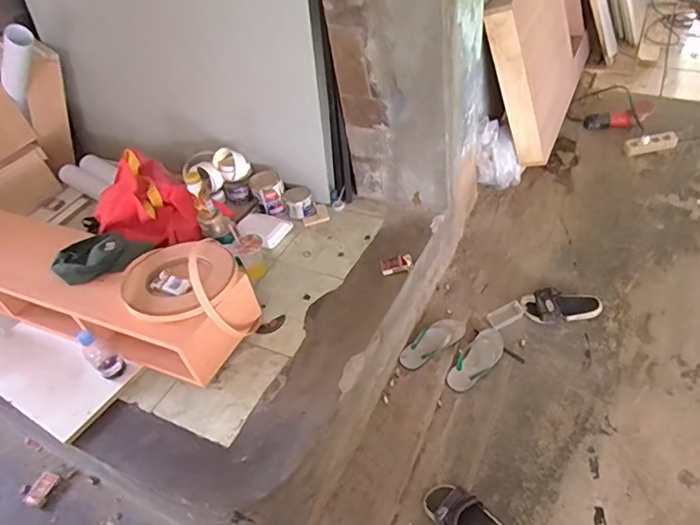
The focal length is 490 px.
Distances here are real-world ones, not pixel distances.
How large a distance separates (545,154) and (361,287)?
991mm

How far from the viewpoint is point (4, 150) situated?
2.172m

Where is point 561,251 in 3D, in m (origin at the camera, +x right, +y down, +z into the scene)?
(0.804, -0.043, 1.784)

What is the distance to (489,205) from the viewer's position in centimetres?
195.8

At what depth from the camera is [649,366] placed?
4.738 ft

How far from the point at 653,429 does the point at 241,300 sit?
1.211 meters

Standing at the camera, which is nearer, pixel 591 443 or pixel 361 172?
pixel 591 443

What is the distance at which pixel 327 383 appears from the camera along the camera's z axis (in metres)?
1.236

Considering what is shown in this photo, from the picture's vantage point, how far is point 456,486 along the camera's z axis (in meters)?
1.292

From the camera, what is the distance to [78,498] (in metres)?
1.414

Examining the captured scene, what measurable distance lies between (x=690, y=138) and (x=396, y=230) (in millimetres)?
1405

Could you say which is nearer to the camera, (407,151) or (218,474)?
(218,474)

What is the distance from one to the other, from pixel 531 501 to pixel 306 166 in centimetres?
165.0

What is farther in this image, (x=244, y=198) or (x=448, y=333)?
(x=244, y=198)

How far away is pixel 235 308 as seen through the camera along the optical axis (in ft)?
4.291

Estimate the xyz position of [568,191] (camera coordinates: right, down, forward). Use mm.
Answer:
(909, -293, 1954)

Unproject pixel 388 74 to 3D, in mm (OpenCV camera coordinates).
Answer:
(115, -546, 1413)

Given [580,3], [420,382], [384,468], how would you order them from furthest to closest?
[580,3] → [420,382] → [384,468]

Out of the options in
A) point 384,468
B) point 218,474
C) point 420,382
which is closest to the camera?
point 218,474

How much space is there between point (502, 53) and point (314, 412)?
1.314 metres

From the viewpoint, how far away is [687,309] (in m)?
1.536

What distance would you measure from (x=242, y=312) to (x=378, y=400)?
1.605ft

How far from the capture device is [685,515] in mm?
1185
